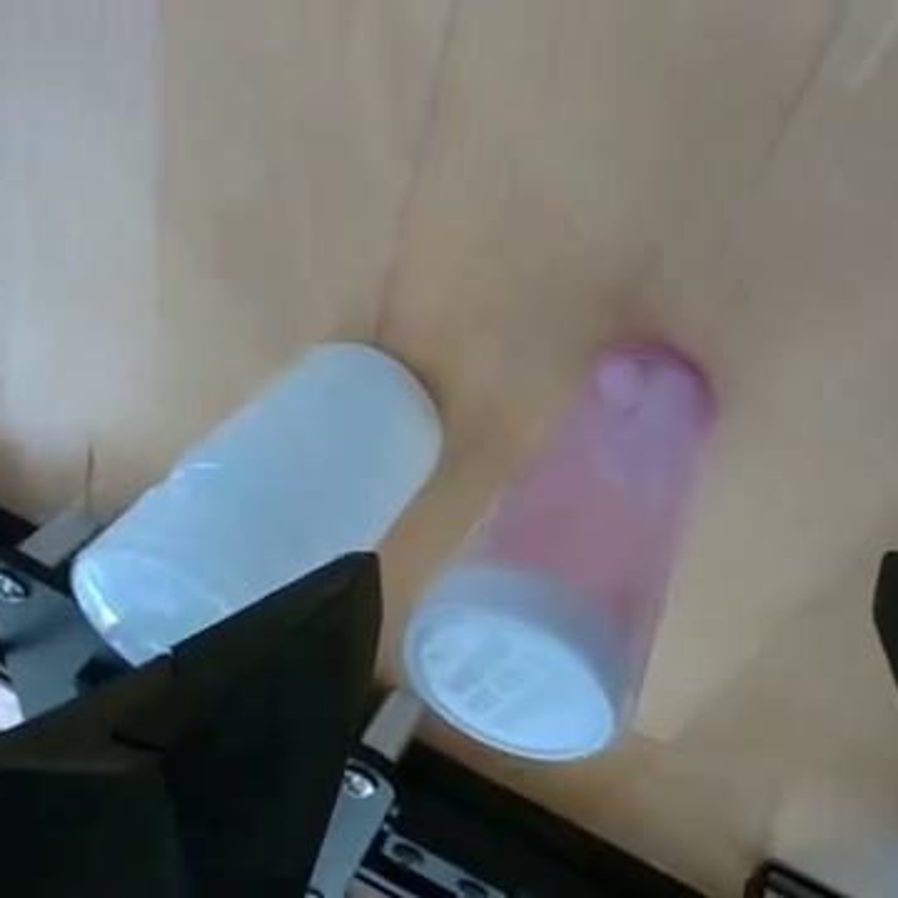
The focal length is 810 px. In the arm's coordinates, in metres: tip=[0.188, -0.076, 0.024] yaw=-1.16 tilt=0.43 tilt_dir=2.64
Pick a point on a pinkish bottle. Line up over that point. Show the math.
Pinkish bottle: at (569, 587)
Spot straight below the gripper: (626, 598)
Offset right in the image ≈ -0.001 m
Offset up in the image ≈ 0.017 m
Image right, in the arm's axes = (cos(yaw), sin(yaw)) = (cos(-1.16), sin(-1.16)) = (0.399, -0.917)
Image up, in the arm's axes = (-sin(yaw), cos(yaw)) = (0.917, 0.399)
Move = offset right × image right + offset up × image up = -0.001 × (0.399, -0.917) + 0.017 × (0.917, 0.399) = (0.015, 0.008) m
New position = tip + move = (0.188, -0.076) + (0.015, 0.008) = (0.203, -0.068) m
Distance to move = √(0.015² + 0.008²) = 0.017 m
Lined up before the move (within 0.02 m)? 0.017 < 0.02, so yes
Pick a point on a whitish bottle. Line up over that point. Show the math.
Whitish bottle: at (255, 500)
Spot straight below the gripper: (626, 598)
Offset right in the image ≈ -0.056 m
Offset up in the image ≈ 0.004 m
Image right, in the arm's axes = (cos(yaw), sin(yaw)) = (cos(-1.16), sin(-1.16)) = (0.399, -0.917)
Image up, in the arm's axes = (-sin(yaw), cos(yaw)) = (0.917, 0.399)
Move = offset right × image right + offset up × image up = -0.056 × (0.399, -0.917) + 0.004 × (0.917, 0.399) = (-0.019, 0.053) m
New position = tip + move = (0.188, -0.076) + (-0.019, 0.053) = (0.169, -0.023) m
Distance to move = √((-0.019)² + 0.053²) = 0.056 m
Lined up before the move (within 0.02 m)? 0.056 ≥ 0.02, so no
